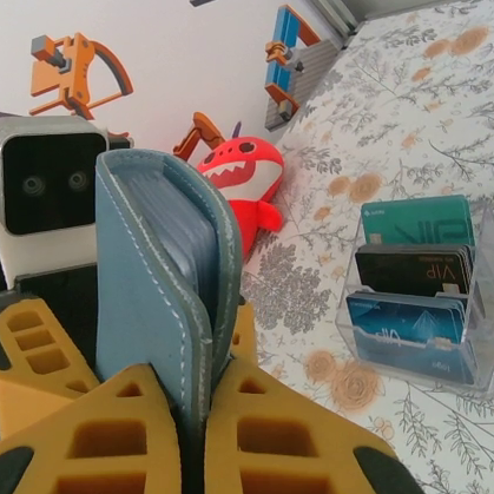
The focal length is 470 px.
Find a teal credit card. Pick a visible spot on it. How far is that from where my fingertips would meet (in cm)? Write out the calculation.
Where the fingertips would meet: pixel (191, 392), depth ≈ 9.4 cm
Teal credit card: pixel (432, 218), depth ≈ 34.0 cm
Ahead = object depth − fingertip depth = 34.0 − 9.4 = 24.6 cm
Right of the fingertips ≈ 17.8 cm
Down from the fingertips ≈ -3.7 cm
Straight-line distance = √(ahead² + right² + down²) = √(24.6² + 17.8² + (-3.7)²) = 30.6 cm
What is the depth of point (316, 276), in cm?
48.9
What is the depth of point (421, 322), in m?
0.323
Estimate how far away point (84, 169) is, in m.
0.186
